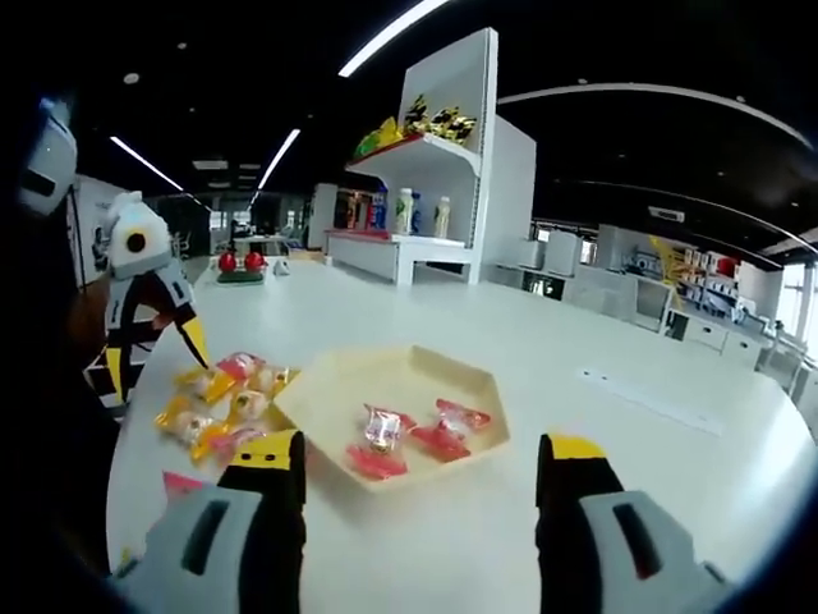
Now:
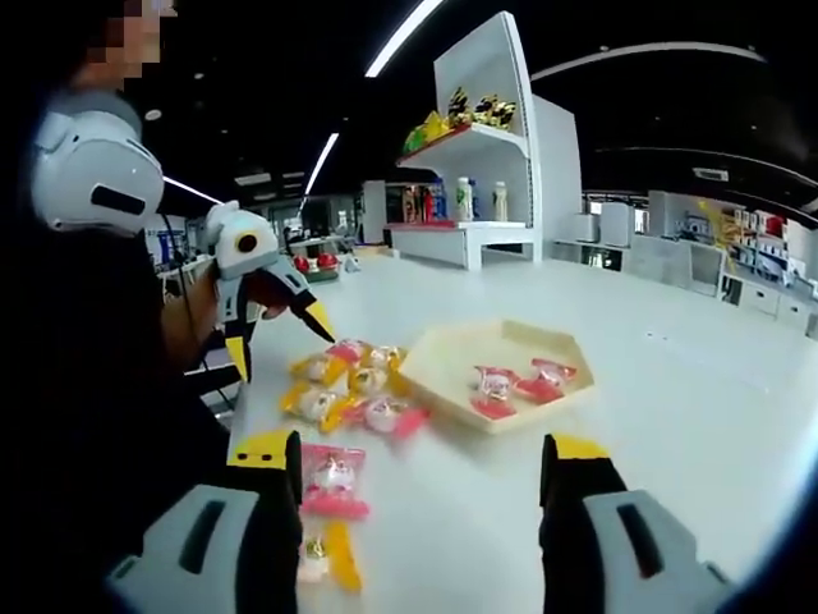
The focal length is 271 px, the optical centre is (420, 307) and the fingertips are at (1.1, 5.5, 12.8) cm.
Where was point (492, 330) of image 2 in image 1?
[400, 358]
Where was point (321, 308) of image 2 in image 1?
[199, 326]
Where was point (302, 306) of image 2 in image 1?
[180, 321]
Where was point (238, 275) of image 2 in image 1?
[130, 276]
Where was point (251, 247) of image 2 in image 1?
[140, 247]
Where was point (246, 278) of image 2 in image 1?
[136, 280]
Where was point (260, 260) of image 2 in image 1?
[149, 262]
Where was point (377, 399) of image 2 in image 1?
[250, 431]
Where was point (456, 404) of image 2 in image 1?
[326, 453]
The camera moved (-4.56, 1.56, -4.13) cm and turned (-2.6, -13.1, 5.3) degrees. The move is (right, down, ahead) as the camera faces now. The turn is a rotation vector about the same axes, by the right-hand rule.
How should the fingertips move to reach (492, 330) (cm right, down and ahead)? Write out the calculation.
Same point in image 1: (400, 358)
Lens distortion: too large to triangulate
Depth by eye ≈ 37.4 cm
Right of the camera ≈ 10.2 cm
Down from the camera ≈ 3.2 cm
From the fingertips = (right, down, depth) - fingertips = (10.2, 3.2, 37.4) - (1.1, 5.5, 12.8) = (9.1, -2.3, 24.6) cm
Between the fingers? no
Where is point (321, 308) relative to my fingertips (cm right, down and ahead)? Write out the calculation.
Same point in image 1: (199, 326)
Lens distortion: too large to triangulate
Depth by eye ≈ 27.2 cm
Right of the camera ≈ -10.5 cm
Down from the camera ≈ 0.1 cm
From the fingertips = (right, down, depth) - fingertips = (-10.5, 0.1, 27.2) - (1.1, 5.5, 12.8) = (-11.6, -5.4, 14.4) cm
Between the fingers? no
